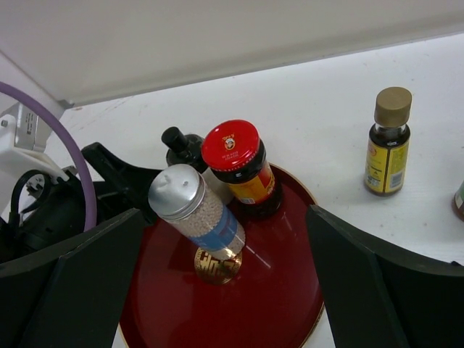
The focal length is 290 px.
forward fingertip travel left to the silver-capped shaker: 7.2 centimeters
brown-capped bottle pixel: <388, 141>
